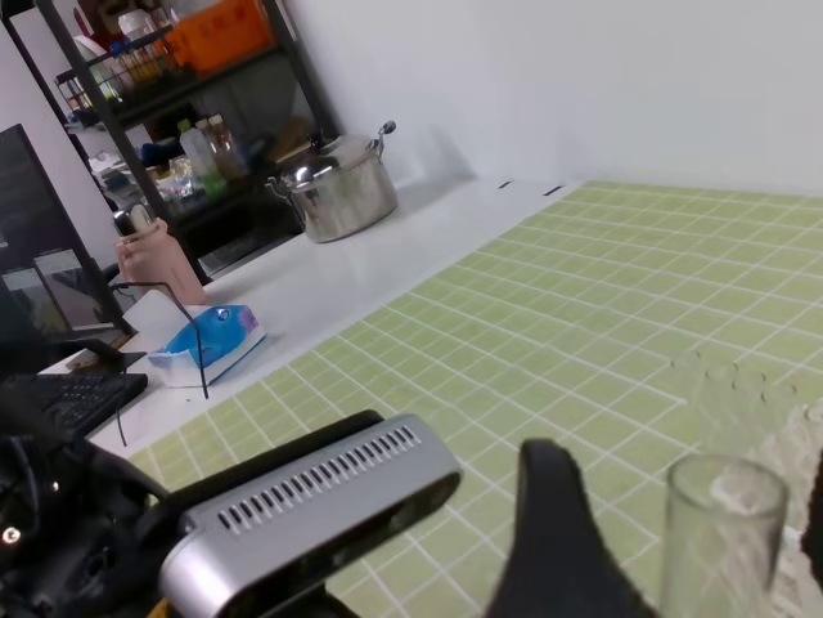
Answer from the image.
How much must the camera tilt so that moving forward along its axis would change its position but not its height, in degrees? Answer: 22
